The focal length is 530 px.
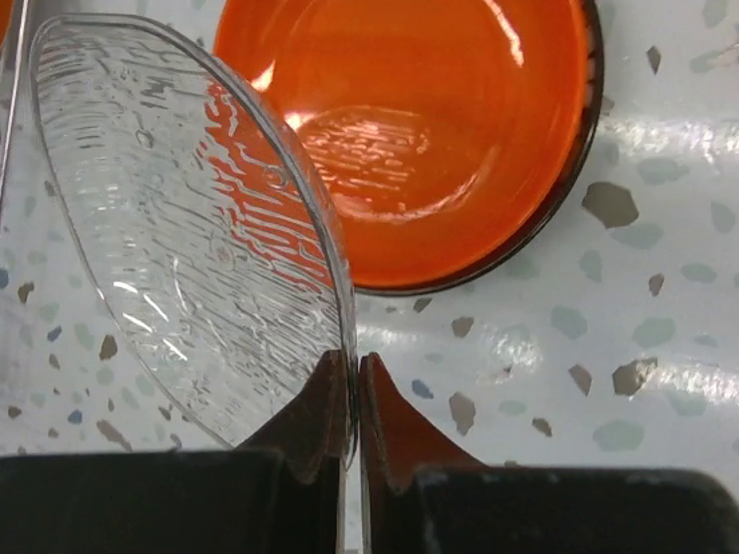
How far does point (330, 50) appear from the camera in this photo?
8.66 inches

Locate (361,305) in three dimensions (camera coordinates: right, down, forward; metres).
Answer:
(-0.004, 0.014, 0.251)

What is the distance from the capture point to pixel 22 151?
31.1 centimetres

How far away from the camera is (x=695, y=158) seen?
0.193 metres

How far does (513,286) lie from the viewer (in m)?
0.225

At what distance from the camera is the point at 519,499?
0.032 m

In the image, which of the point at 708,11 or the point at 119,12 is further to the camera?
the point at 119,12

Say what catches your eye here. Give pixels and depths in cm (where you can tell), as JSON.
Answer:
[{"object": "clear glass plate", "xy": [175, 227]}, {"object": "orange plate", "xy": [426, 91], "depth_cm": 21.1}]

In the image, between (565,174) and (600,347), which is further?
(600,347)

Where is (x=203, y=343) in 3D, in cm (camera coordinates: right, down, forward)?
(-5.7, 2.3, 17.7)

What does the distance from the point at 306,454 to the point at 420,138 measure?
6.44 inches

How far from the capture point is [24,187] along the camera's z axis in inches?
12.43

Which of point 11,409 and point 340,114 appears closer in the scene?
point 340,114

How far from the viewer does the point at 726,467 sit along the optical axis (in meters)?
0.208

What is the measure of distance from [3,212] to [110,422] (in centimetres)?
14.9

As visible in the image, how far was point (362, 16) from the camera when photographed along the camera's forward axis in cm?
21.3

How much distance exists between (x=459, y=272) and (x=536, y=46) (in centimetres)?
8.6

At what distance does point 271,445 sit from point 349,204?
6.16 inches
